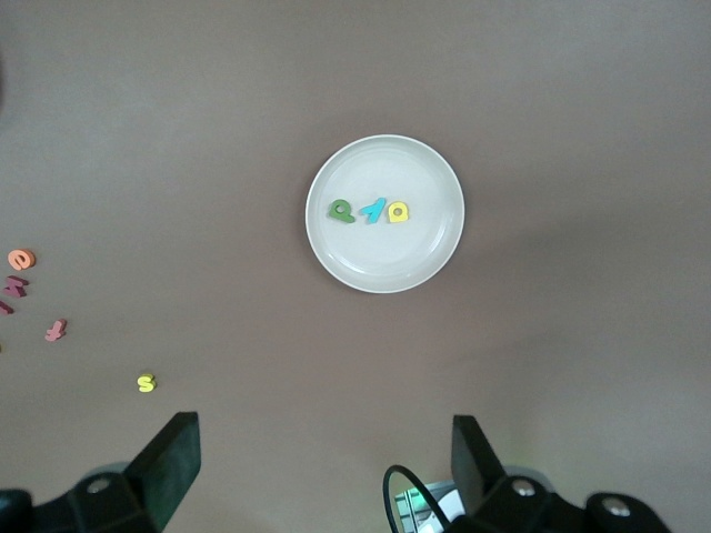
Give a pixel on a beige plate, and its distance along the optical axis in centimeters.
=> x=383, y=261, 56.8 cm
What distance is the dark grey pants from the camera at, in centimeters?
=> not in view
i need the depth for pixel x=412, y=372
Use centimeters.
=> approximately 62.6 cm
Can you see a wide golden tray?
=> no
